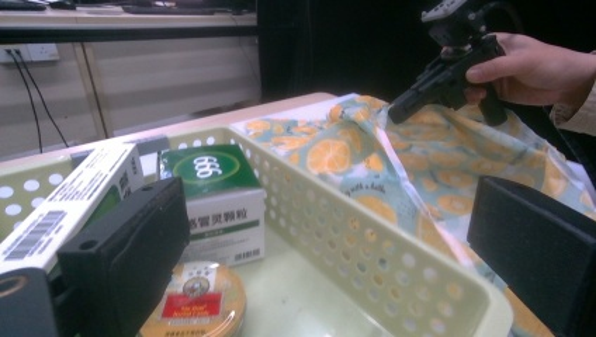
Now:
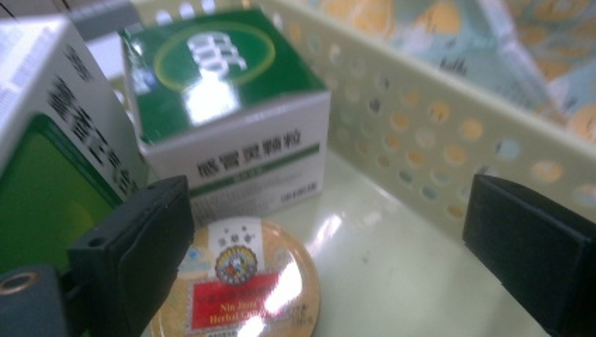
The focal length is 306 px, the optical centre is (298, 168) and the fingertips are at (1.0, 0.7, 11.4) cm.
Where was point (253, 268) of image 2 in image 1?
[206, 289]
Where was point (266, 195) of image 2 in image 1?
[224, 252]
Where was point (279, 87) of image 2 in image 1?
[234, 184]
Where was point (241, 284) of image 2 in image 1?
[196, 297]
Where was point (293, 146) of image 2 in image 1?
[242, 219]
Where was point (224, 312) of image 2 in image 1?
[183, 310]
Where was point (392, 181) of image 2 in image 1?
[311, 253]
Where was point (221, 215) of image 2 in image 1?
[193, 259]
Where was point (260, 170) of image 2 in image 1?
[221, 232]
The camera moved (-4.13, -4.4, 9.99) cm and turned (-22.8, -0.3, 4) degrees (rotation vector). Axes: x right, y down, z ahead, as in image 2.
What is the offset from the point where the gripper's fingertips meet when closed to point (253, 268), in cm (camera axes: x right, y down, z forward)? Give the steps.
Same point in image 1: (206, 289)
Lens distortion: small
Corrected for the turn = (206, 289) rotated by (22.8, 0.3, -4) degrees = (218, 167)
Shift in y = 167 - 268 = -101 px
Pixels from centre = 167 - 168 = -1 px
Depth = (focal length × move down - pixels from centre × move ahead) / shift = (306 × (-4.4) - (-1) × 9.99) / (-101) = (-1346.4 - (-9.99)) / (-101) = -1336.41 / (-101) = 13.2 cm
Right of the camera = (x - centre x) × depth / focal length = (253 - 298) × 13.2 / 306 = -1.9 cm
Down from the camera = (y - centre y) × depth / focal length = (268 - 168) × 13.2 / 306 = 4.3 cm
Offset = (right, down, depth) - fingertips = (-1.9, 4.3, 13.2) - (1.0, 0.7, 11.4) = (-2.9, 3.6, 1.8) cm
Would the fingertips close on that exact spot? no
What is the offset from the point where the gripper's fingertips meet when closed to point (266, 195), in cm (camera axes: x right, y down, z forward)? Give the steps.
Same point in image 1: (224, 252)
Lens distortion: small
Corrected for the turn = (224, 252) rotated by (22.8, 0.3, -4) degrees = (230, 133)
Shift in y = 133 - 195 = -62 px
Pixels from centre = 133 - 168 = -35 px
Depth = (focal length × move down - pixels from centre × move ahead) / shift = (306 × (-4.4) - (-35) × 9.99) / (-62) = (-1346.4 - (-349.65)) / (-62) = -996.75 / (-62) = 16.1 cm
Right of the camera = (x - centre x) × depth / focal length = (266 - 298) × 16.1 / 306 = -1.7 cm
Down from the camera = (y - centre y) × depth / focal length = (195 - 168) × 16.1 / 306 = 1.4 cm
Offset = (right, down, depth) - fingertips = (-1.7, 1.4, 16.1) - (1.0, 0.7, 11.4) = (-2.7, 0.7, 4.7) cm
Would the fingertips close on that exact spot? no
